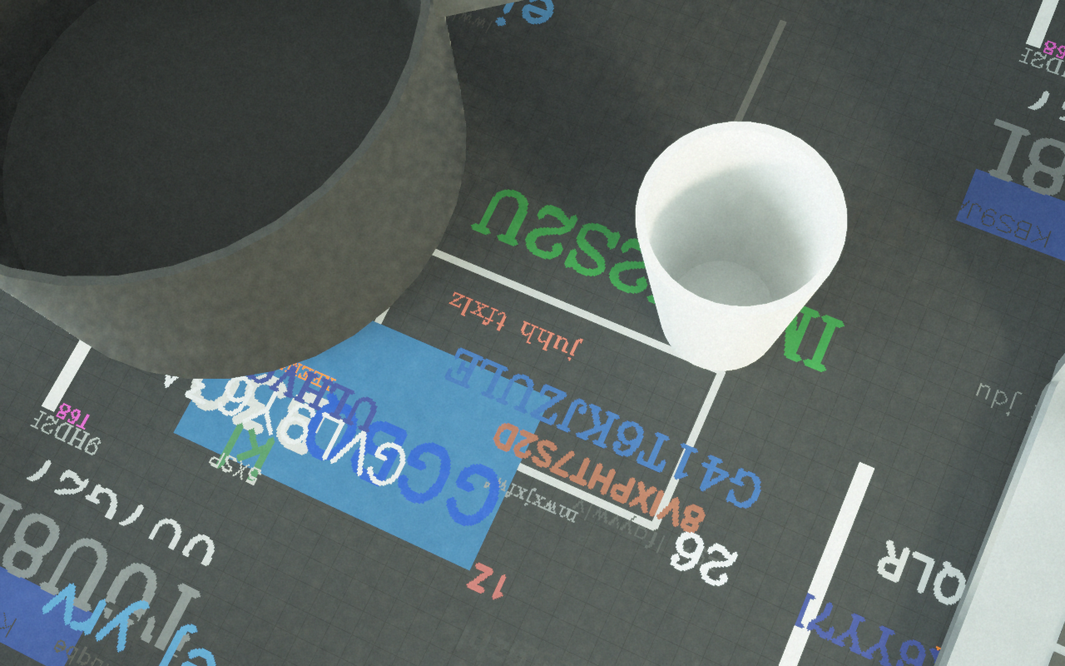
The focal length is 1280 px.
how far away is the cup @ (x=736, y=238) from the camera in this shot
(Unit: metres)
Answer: 0.471 meters
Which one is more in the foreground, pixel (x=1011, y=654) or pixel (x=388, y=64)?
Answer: Pixel (x=1011, y=654)
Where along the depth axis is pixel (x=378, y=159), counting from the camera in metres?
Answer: 0.403 meters
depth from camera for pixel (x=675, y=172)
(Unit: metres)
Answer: 0.416 meters
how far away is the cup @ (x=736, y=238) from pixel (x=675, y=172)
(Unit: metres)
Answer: 0.065 meters
